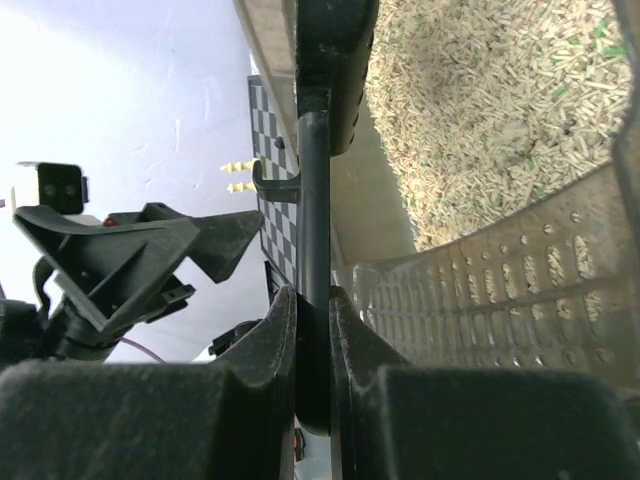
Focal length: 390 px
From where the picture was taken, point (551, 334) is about 0.119 m away.
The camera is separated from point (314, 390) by 0.116 m.
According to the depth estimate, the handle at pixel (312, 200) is 0.137 m from the camera.
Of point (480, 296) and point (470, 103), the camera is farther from point (470, 103).
